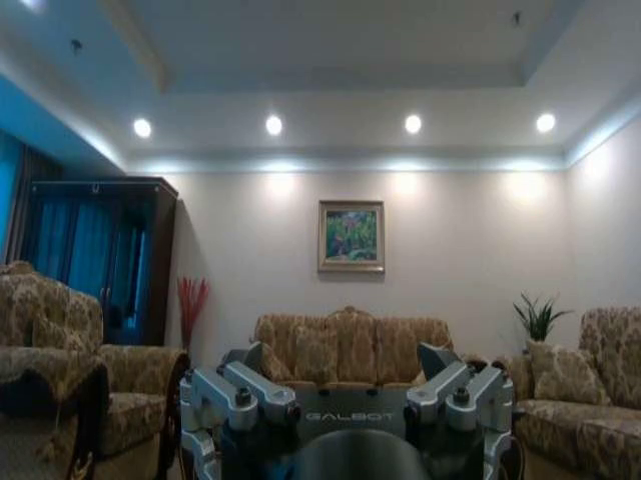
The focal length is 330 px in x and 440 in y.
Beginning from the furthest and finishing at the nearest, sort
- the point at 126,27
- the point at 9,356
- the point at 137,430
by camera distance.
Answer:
the point at 126,27
the point at 137,430
the point at 9,356

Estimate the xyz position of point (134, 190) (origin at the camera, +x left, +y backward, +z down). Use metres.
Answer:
(2.143, -3.607, -0.463)

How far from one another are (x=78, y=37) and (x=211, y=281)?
2.114 metres

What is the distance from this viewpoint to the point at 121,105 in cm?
339.2

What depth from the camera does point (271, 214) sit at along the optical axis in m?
3.947

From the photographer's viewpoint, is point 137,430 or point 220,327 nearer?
point 137,430

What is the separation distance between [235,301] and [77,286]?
5.518 ft

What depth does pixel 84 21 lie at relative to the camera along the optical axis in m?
2.498

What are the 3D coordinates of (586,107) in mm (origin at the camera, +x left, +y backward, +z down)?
(-2616, -3242, -1041)

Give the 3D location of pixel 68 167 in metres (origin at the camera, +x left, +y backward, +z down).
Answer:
(3.283, -4.086, -0.746)

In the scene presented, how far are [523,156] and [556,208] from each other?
0.584 metres

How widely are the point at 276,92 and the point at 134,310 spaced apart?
2.312 metres

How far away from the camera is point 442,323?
10.882 ft

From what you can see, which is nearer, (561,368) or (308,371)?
(561,368)

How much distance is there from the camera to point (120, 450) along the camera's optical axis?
5.657 feet

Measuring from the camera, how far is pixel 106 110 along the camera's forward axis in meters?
3.465

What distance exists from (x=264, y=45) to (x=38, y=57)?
200.1 cm

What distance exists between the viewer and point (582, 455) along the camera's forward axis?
1.606 m

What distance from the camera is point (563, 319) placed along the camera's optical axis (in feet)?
11.508

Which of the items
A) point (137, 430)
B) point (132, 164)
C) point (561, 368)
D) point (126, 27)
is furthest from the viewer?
point (132, 164)

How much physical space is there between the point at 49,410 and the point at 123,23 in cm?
226.0

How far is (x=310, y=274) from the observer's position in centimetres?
378.9

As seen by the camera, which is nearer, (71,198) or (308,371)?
(308,371)
